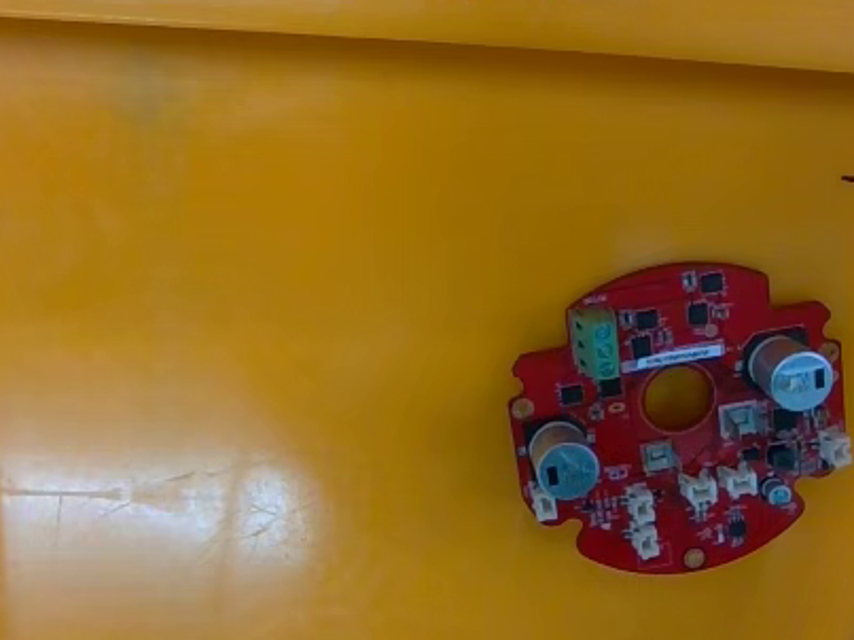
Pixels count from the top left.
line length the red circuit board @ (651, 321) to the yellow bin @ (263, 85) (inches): 4.6
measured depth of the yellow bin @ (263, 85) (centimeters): 19.8
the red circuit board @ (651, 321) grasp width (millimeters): 91
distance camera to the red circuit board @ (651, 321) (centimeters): 22.1
